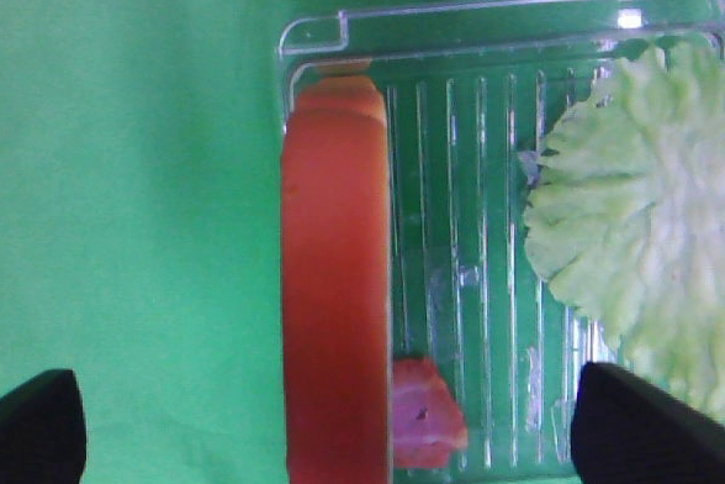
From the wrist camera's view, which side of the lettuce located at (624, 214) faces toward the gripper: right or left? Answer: left
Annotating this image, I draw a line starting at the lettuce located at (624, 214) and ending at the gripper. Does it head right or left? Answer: left
